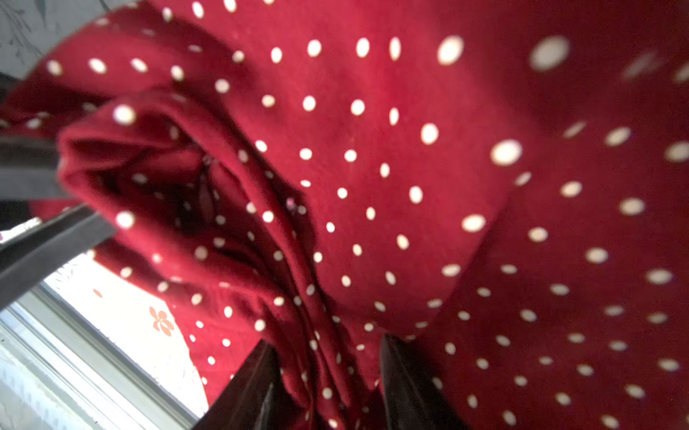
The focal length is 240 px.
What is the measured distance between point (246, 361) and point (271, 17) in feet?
0.309

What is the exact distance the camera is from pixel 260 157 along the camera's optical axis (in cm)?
7.7

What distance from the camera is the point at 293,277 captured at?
0.089 metres

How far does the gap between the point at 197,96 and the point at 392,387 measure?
0.109 m

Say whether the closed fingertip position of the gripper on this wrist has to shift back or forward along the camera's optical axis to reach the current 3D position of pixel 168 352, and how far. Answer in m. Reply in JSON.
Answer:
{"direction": "forward", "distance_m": 0.052}

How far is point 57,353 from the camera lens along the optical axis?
0.190 metres

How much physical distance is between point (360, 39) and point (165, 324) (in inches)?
6.52

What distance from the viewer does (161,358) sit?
0.150m

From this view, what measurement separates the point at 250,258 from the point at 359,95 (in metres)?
0.064

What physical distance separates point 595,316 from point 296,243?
0.088 metres

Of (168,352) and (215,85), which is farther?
(168,352)

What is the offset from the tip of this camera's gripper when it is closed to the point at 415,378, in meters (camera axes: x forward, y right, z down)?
(-0.027, 0.022, -0.006)

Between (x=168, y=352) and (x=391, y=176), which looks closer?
(x=391, y=176)

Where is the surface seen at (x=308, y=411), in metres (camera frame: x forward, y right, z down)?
(0.095, -0.011, 0.073)

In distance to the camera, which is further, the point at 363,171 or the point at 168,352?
the point at 168,352

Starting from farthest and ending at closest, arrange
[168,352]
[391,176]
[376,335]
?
1. [168,352]
2. [376,335]
3. [391,176]

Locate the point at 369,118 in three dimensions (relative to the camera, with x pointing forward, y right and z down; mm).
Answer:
(67, 9, -24)

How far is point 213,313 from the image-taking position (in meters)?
0.089

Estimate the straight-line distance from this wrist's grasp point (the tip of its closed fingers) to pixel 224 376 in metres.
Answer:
0.059

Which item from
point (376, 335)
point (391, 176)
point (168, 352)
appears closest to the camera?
point (391, 176)

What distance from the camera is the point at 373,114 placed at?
6.6cm

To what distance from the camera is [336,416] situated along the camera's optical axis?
0.097m

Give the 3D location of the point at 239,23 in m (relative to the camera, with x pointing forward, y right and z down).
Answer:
(0.067, -0.027, -0.049)

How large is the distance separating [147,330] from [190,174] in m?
0.118

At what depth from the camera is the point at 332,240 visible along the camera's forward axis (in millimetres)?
81

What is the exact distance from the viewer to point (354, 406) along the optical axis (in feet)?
0.322

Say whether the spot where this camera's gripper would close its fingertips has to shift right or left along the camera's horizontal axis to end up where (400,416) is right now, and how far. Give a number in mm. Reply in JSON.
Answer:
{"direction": "right", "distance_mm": 20}
